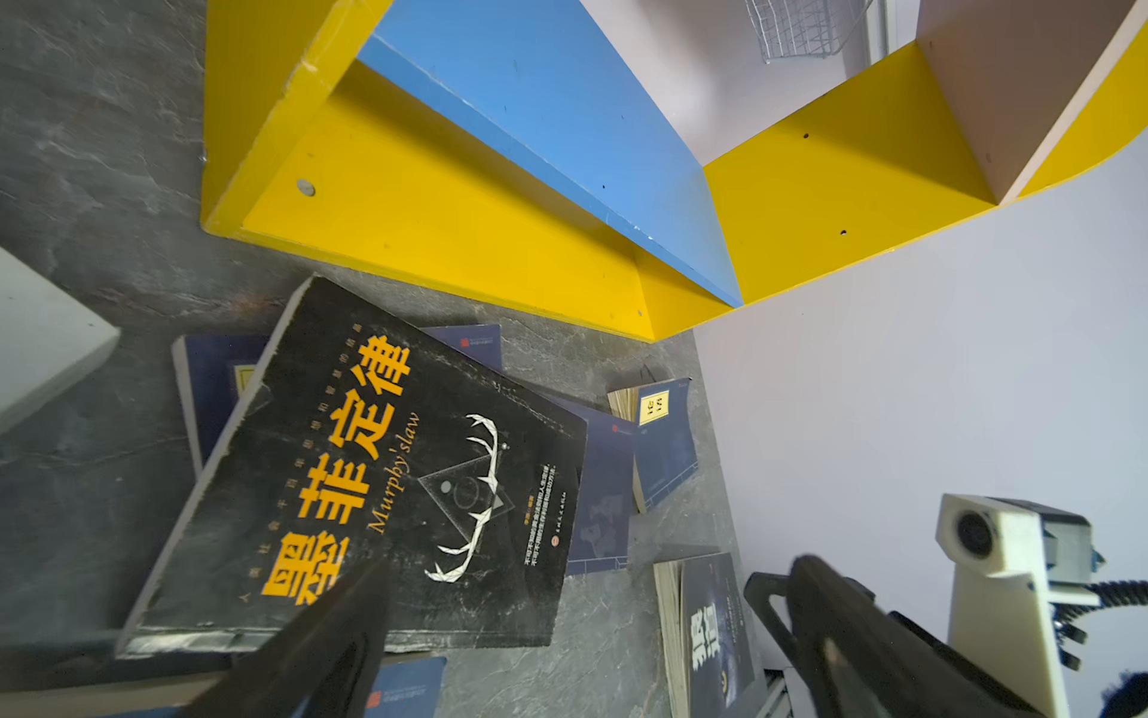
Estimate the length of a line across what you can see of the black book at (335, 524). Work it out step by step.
True size ~ 21.2 cm
Endpoints: (210, 460), (550, 636)
Size in the image = sqrt((550 - 210)**2 + (636 - 460)**2) = 383 px
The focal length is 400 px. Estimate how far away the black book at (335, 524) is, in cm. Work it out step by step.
Depth = focal length * true size / size in the image = 400 * 21.2 / 383 = 22.1 cm
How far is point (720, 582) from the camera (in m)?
0.524
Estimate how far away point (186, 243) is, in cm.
19.4
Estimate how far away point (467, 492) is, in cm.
24.2
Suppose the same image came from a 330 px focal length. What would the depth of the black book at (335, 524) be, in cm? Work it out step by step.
Depth = focal length * true size / size in the image = 330 * 21.2 / 383 = 18.3 cm
